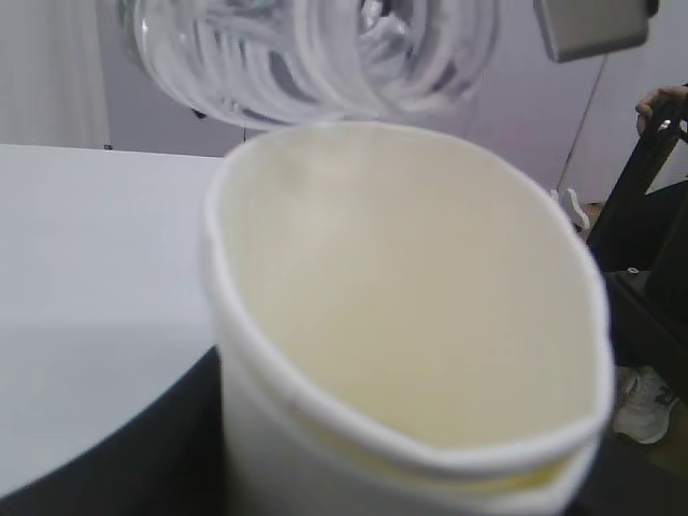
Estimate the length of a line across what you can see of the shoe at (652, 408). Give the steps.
Physical size: about 10.5 cm
Edges: (627, 398), (669, 415)
Size in pixels = sqrt((669 - 627)^2 + (415 - 398)^2) = 45 px
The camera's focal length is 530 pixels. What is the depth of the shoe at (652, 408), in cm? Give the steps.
Depth = focal length * physical size / size in pixels = 530 * 10.5 / 45 = 123.7 cm
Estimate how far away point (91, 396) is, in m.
0.27
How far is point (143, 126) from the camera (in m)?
1.47
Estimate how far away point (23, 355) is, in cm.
28.2
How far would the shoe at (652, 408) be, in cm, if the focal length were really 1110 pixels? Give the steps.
Depth = focal length * physical size / size in pixels = 1110 * 10.5 / 45 = 259.0 cm
